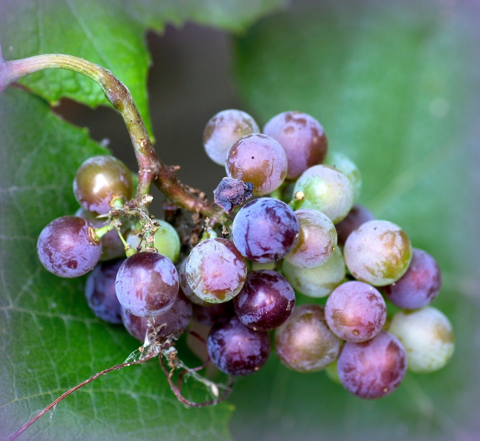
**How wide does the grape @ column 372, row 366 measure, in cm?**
1.5 centimeters

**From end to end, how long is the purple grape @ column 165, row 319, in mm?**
14 millimeters

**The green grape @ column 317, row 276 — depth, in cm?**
14.0 centimeters

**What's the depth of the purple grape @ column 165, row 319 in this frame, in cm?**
13.5 centimeters

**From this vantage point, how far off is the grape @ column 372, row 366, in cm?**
13.9 centimeters

